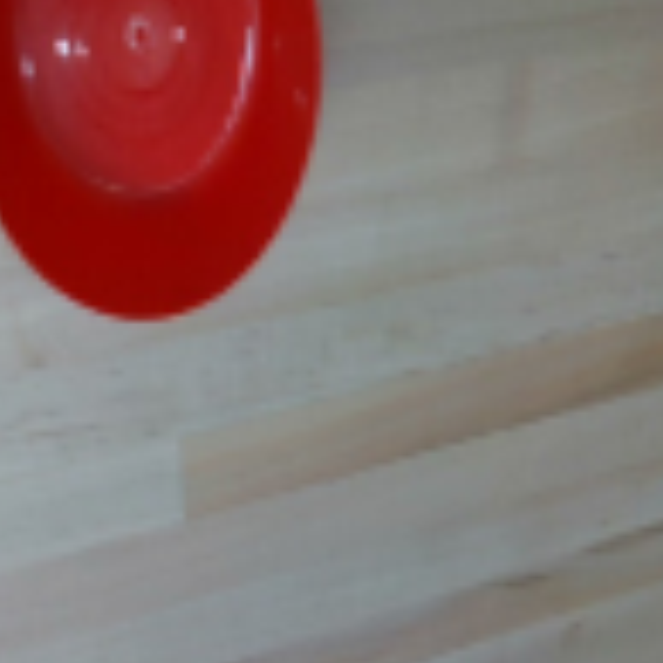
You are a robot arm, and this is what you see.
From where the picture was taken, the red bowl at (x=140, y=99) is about 32.2 centimeters away.
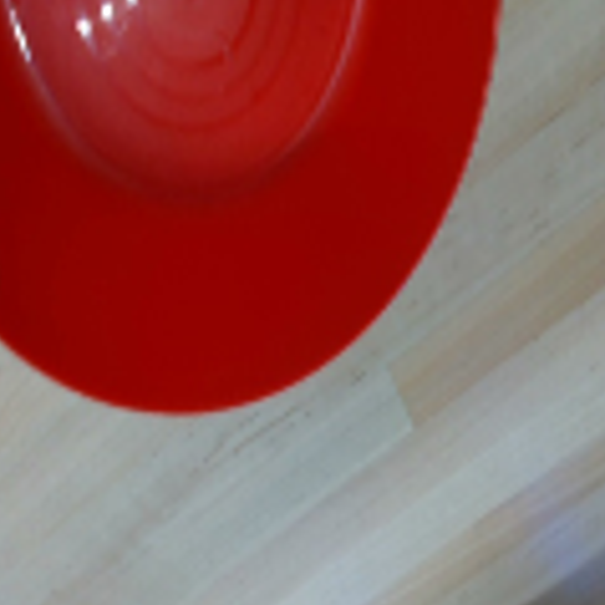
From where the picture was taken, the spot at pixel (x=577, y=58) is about 19.4 centimeters away.
